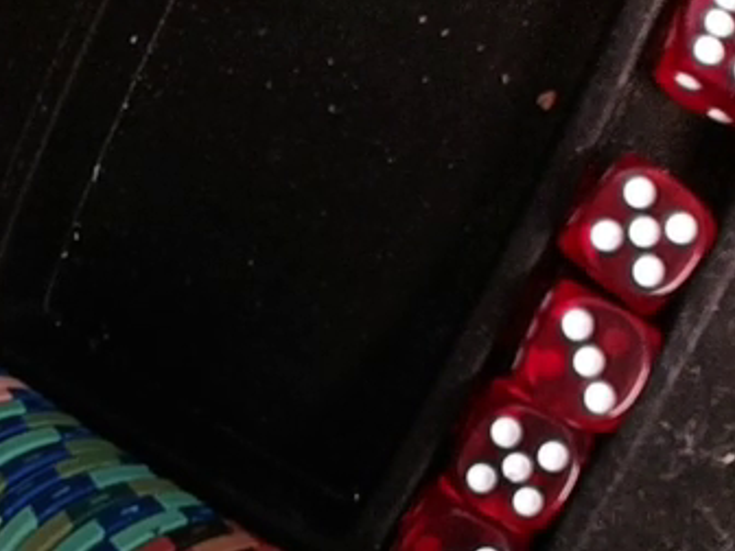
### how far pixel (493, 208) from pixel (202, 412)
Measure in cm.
5.6 cm

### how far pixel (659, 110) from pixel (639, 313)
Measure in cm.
3.1 cm

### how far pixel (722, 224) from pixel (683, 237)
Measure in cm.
0.9 cm

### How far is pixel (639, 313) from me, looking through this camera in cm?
9.6 cm

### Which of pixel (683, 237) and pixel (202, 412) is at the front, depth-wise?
pixel (683, 237)

